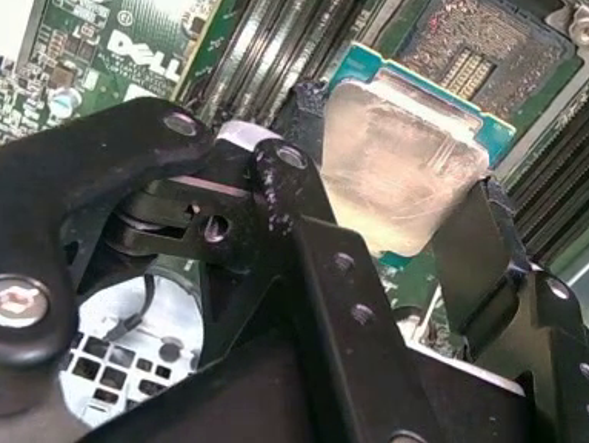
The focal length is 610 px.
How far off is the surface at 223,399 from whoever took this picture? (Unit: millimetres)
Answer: around 67 millimetres
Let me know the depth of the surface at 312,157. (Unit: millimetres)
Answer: around 119 millimetres
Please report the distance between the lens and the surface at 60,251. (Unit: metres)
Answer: around 0.073 metres
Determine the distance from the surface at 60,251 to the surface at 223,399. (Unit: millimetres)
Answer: around 26 millimetres
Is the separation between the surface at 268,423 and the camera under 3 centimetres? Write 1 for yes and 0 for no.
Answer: 0
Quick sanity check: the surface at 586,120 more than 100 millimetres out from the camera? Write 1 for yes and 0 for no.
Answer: 1
